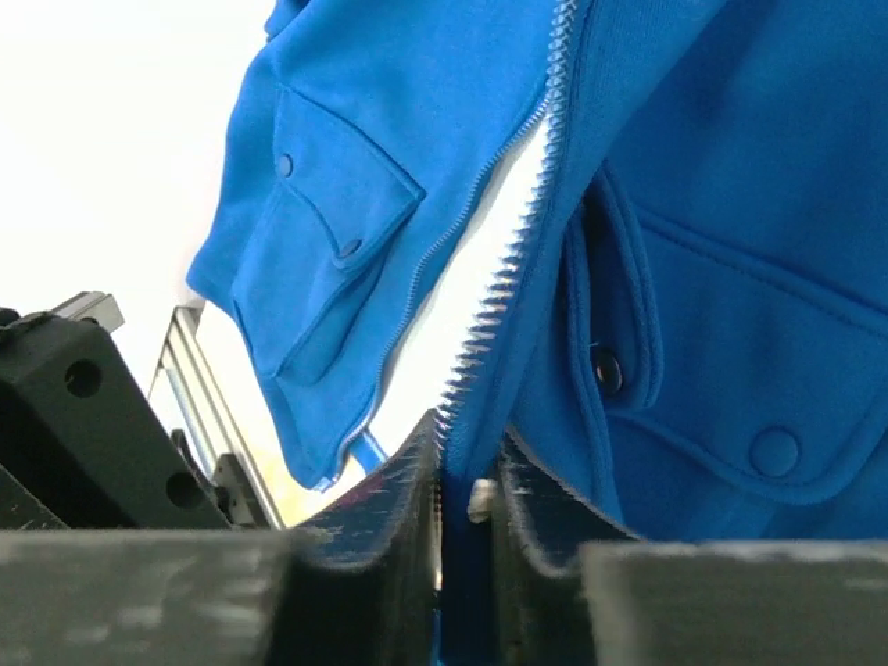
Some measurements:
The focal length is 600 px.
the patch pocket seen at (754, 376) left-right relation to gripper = right
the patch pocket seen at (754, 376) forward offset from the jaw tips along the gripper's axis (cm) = 3.7
